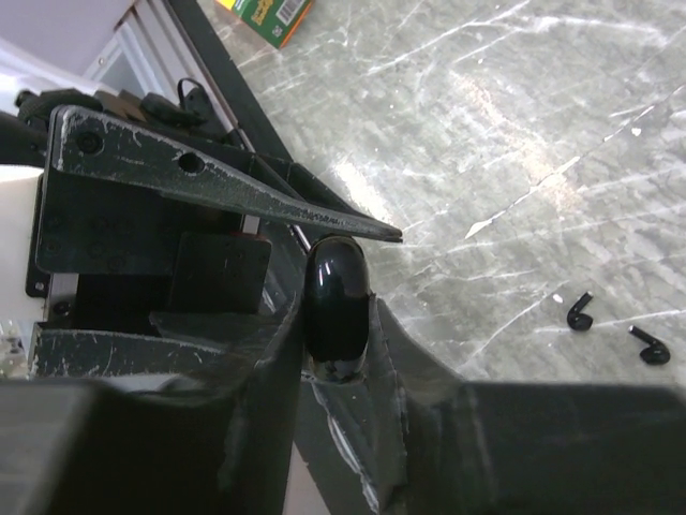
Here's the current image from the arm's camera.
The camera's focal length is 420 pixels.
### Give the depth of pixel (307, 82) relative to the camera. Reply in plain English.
Depth: 46.2cm.

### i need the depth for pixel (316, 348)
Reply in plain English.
14.8cm, roughly.

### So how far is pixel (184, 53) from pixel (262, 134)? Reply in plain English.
Roughly 18.0cm in a straight line.

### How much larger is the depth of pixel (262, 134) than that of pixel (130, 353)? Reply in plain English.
Pixel (262, 134) is farther by 32.3cm.

